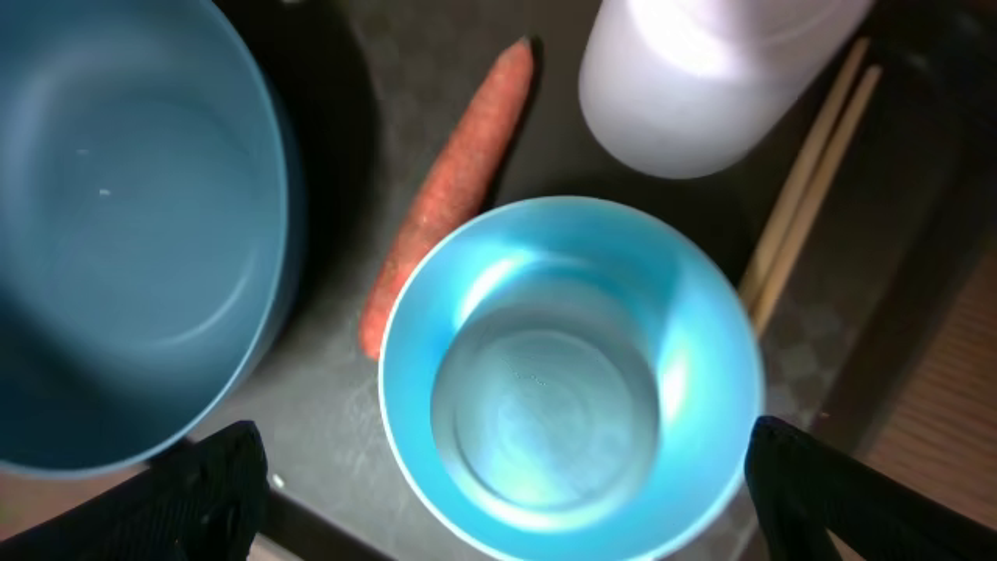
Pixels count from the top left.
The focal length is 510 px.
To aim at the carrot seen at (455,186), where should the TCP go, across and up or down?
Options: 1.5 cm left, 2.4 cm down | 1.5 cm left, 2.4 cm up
1.5 cm left, 2.4 cm up
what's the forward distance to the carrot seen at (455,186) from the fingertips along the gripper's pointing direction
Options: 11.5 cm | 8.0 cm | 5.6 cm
11.5 cm
